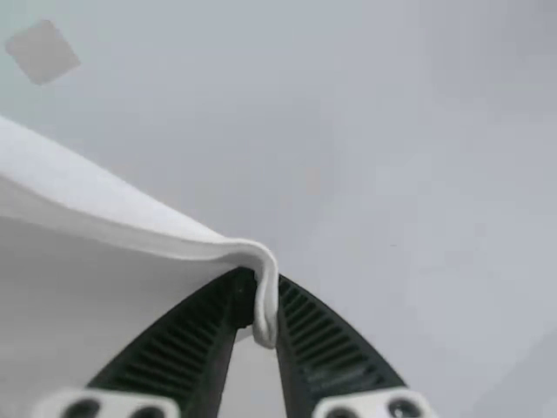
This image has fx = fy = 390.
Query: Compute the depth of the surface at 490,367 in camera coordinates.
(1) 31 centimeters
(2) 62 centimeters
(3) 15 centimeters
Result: 1
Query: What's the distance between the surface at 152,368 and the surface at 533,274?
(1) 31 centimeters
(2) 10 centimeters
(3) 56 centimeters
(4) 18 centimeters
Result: 1
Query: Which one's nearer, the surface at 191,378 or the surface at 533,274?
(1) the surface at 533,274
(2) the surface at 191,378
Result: 2
